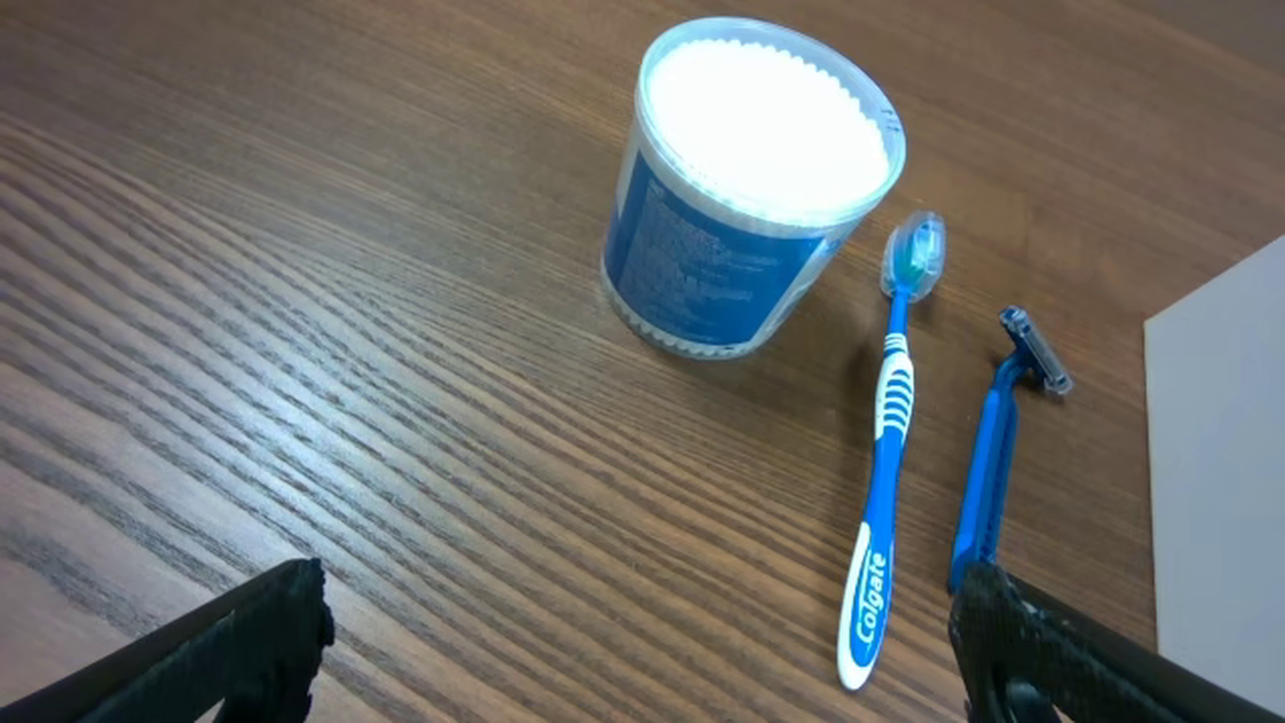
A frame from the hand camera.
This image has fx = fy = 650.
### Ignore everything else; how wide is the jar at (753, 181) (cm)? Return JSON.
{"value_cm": 7.3}

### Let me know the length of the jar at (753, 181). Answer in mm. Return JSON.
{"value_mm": 109}

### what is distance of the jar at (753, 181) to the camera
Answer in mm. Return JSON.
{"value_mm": 177}

